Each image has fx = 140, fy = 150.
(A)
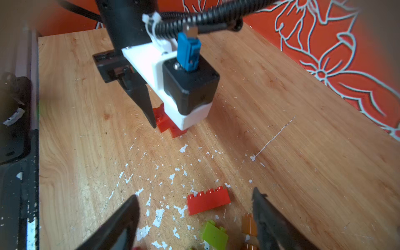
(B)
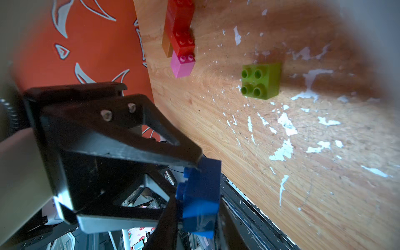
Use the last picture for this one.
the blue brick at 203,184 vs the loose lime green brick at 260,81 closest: the blue brick
